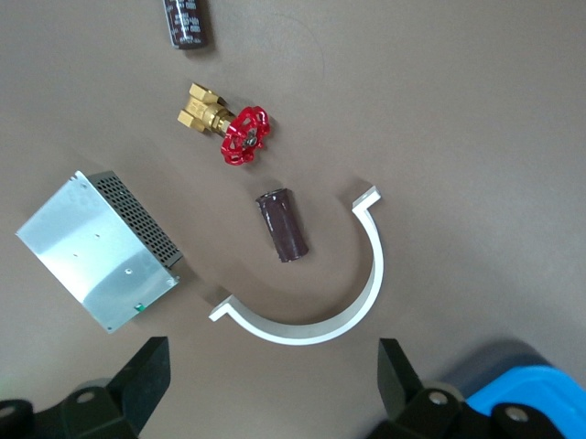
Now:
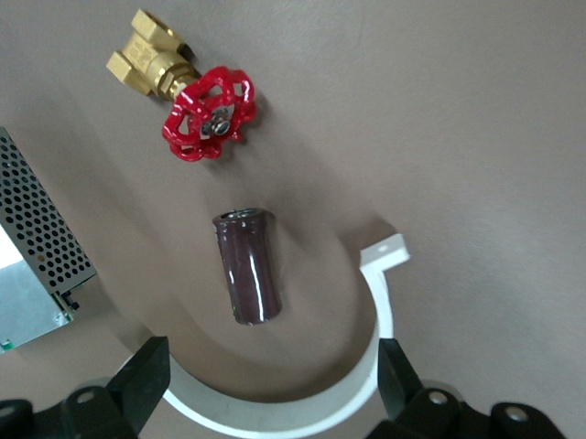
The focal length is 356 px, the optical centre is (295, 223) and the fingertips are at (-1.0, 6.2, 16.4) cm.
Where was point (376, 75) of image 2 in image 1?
[339, 91]
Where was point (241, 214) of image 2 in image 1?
[272, 192]
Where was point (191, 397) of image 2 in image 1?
[261, 325]
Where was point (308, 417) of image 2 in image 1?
[339, 322]
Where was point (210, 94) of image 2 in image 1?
[244, 123]
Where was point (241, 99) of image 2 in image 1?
[261, 122]
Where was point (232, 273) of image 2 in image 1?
[273, 230]
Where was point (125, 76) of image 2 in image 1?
[190, 123]
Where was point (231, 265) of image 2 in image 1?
[272, 225]
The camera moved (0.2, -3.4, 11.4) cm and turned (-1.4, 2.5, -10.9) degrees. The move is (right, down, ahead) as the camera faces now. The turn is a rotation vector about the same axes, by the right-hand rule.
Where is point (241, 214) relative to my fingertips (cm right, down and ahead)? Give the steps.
Match in image 1: (272, 192)
Lens distortion: small
With the camera's turn undone = (272, 192) rotated by (1.4, -2.5, 10.9) degrees = (264, 178)
Parallax in y = 178 − 214 = -36 px
Pixels from centre = 178 − 223 = -45 px
Depth = (focal length × move down − pixels from centre × move ahead) ÷ parallax = (356 × (-3.4) − (-45) × 11.4) ÷ (-36) = (-1210.4 − (-513)) ÷ (-36) = -697.4 ÷ (-36) = 19.4 cm
Right of the camera = (x − centre x) × depth ÷ focal length = (241 − 295) × 19.4 ÷ 356 = -2.9 cm
Down from the camera = (y − centre y) × depth ÷ focal length = (214 − 223) × 19.4 ÷ 356 = -0.5 cm
From the fingertips = (right, down, depth) − fingertips = (-2.9, -0.5, 19.4) − (-1.0, 6.2, 16.4) = (-1.9, -6.7, 3.0) cm
Between the fingers? no
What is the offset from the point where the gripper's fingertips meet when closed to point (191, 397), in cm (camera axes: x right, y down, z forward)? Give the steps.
Match in image 1: (261, 325)
Lens distortion: small
With the camera's turn undone = (261, 325) rotated by (1.4, -2.5, 10.9) degrees = (228, 307)
Parallax in y = 307 − 397 = -90 px
Pixels from centre = 307 − 223 = 84 px
Depth = (focal length × move down − pixels from centre × move ahead) ÷ parallax = (356 × (-3.4) − 84 × 11.4) ÷ (-90) = (-1210.4 − 957.6) ÷ (-90) = -2168 ÷ (-90) = 24.1 cm
Right of the camera = (x − centre x) × depth ÷ focal length = (191 − 295) × 24.1 ÷ 356 = -7.0 cm
Down from the camera = (y − centre y) × depth ÷ focal length = (397 − 223) × 24.1 ÷ 356 = 11.8 cm
From the fingertips = (right, down, depth) − fingertips = (-7.0, 11.8, 24.1) − (-1.0, 6.2, 16.4) = (-6.0, 5.6, 7.7) cm
Between the fingers? no
